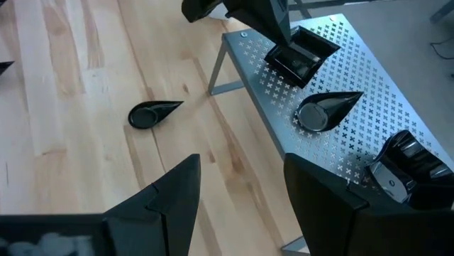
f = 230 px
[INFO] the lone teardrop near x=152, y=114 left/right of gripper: Left.
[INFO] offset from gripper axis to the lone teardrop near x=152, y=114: Left by 5 in, down by 3 in.
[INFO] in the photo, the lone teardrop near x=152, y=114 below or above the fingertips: Above.
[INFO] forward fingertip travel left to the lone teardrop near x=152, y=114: 11 in.
